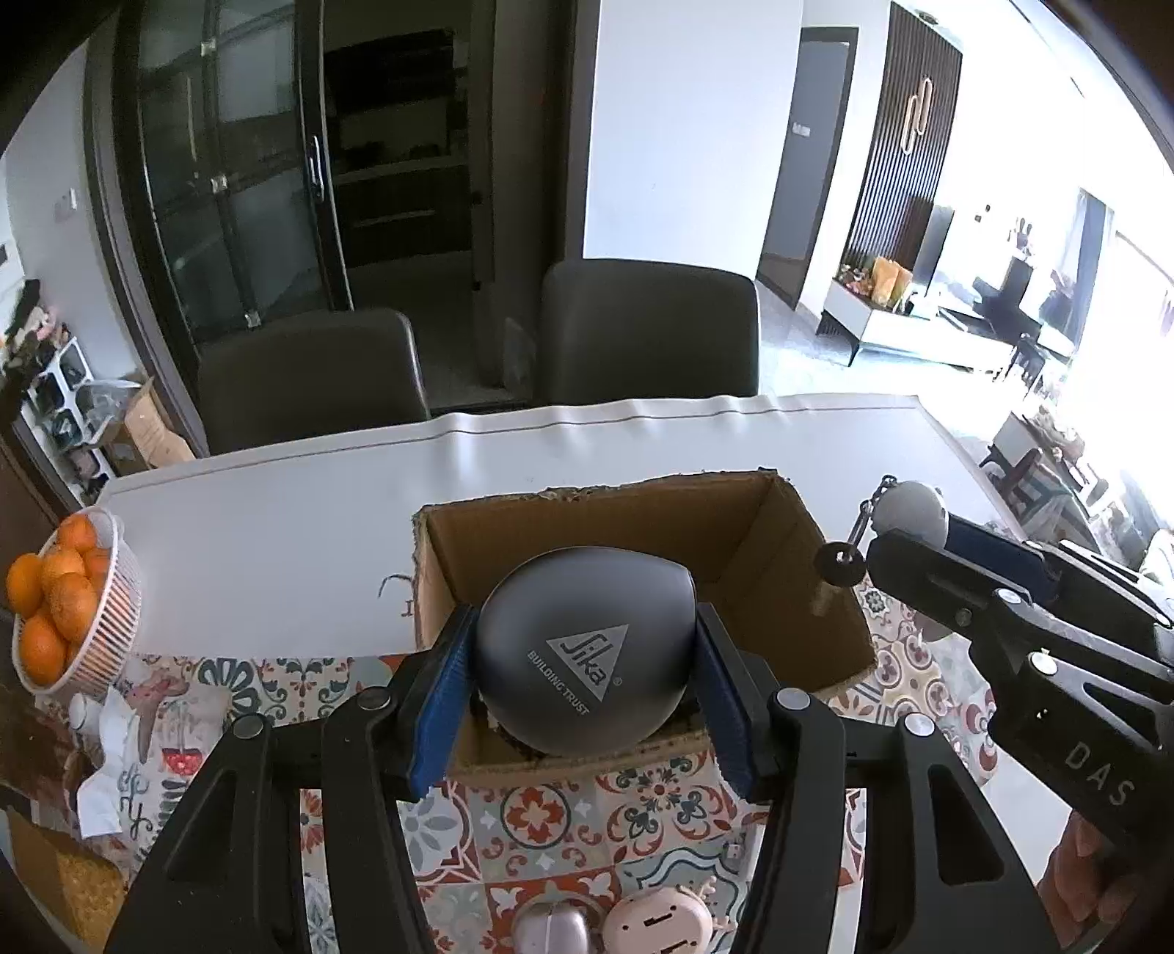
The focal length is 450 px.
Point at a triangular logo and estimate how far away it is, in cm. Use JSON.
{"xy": [588, 654], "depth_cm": 9.7}
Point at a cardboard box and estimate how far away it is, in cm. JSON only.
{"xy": [743, 534], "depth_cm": 33.0}
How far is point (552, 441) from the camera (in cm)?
51.7
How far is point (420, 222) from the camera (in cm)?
247.9
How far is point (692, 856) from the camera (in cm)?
24.3
